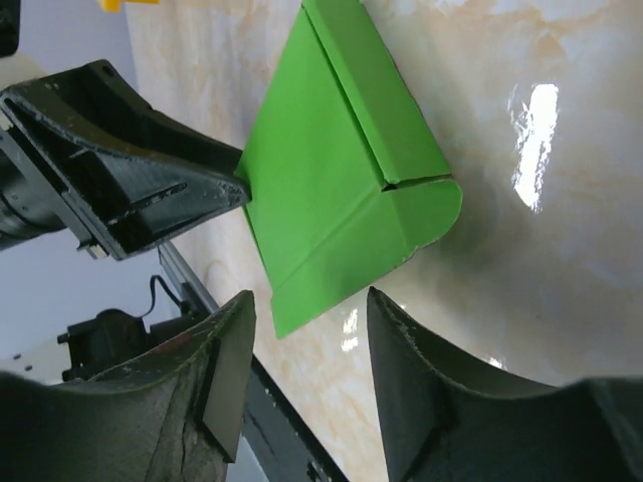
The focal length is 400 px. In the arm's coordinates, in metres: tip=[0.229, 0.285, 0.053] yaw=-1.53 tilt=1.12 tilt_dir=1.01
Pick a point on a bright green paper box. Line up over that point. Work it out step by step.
Bright green paper box: at (345, 168)
Where the gripper would land: (337, 291)
Offset right in the picture ≈ 0.002 m
Offset up in the picture ≈ 0.048 m
Picture right, in the arm's axes = (cos(yaw), sin(yaw)) = (cos(-1.53), sin(-1.53)) = (0.041, -0.999)
Picture up, in the arm's axes = (-sin(yaw), cos(yaw)) = (0.999, 0.041)
Move = offset right · picture right + offset up · picture up = 0.002 · (0.041, -0.999) + 0.048 · (0.999, 0.041) = (0.048, 0.000) m
Goal = tip + move = (0.229, 0.285) + (0.048, 0.000) = (0.277, 0.285) m
Distance to move = √(0.048² + 0.000²) = 0.048 m
Lined up already (within 0.02 m)? 0.048 ≥ 0.02, so no
